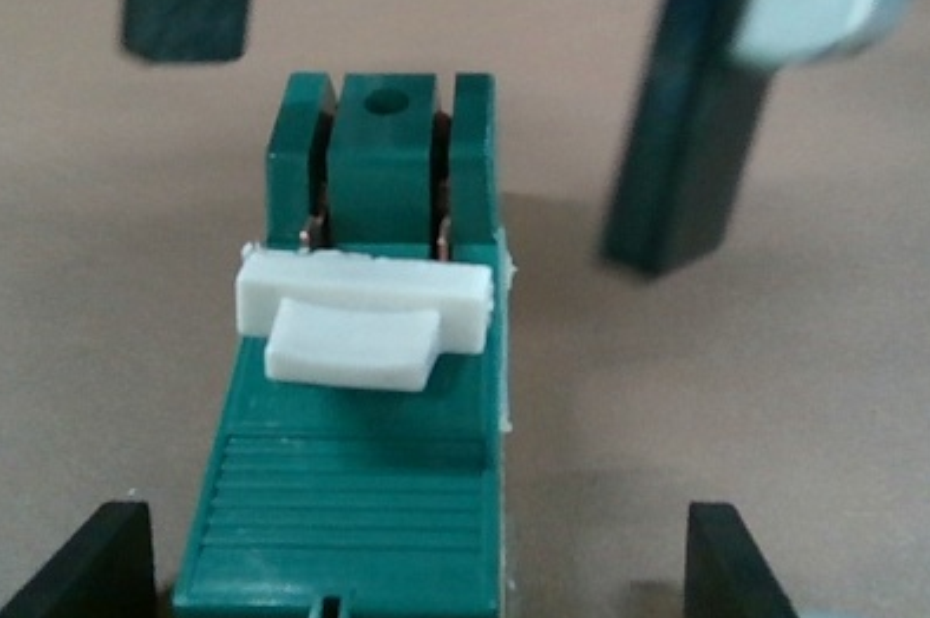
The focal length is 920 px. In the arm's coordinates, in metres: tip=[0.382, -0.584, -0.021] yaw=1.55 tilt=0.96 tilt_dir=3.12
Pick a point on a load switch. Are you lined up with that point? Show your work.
Load switch: pixel (357, 439)
Spot straight below the gripper: (419, 558)
Gap right in the image ≈ -0.007 m
Gap up in the image ≈ -0.005 m (measured parallel to the ground, though from here the point appears above the landing spot)
Image right, in the arm's axes = (cos(yaw), sin(yaw)) = (cos(1.55), sin(1.55)) = (0.021, 1.000)
Image up, in the arm's axes = (-sin(yaw), cos(yaw)) = (-1.000, 0.021)
Move = gap right × image right + gap up × image up = -0.007 × (0.021, 1.000) + (-0.005) × (-1.000, 0.021) = (0.005, -0.007) m
Target = tip + move = (0.382, -0.584) + (0.005, -0.007) = (0.387, -0.591) m
Length of the move = √(0.005² + (-0.007)²) = 0.009 m
Lined up (within 0.02 m)? 0.009 < 0.02, so yes
